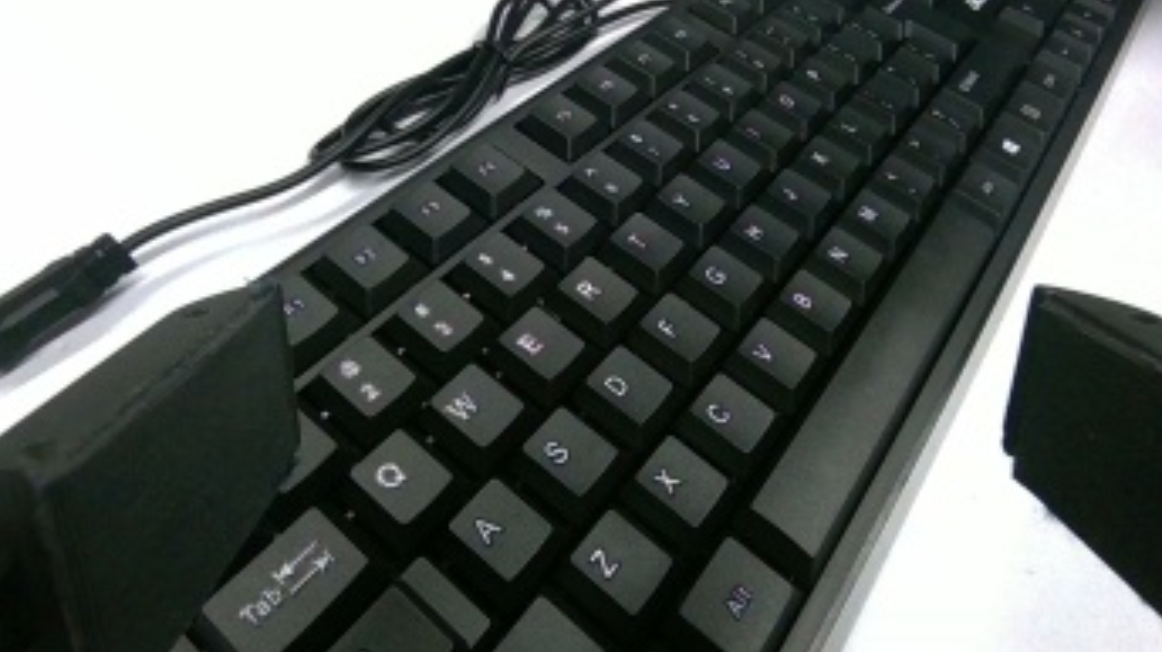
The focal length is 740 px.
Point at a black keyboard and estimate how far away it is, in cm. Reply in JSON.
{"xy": [636, 326], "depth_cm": 15.8}
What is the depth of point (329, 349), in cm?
14.6
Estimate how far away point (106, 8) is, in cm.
23.2
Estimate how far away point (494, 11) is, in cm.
23.9
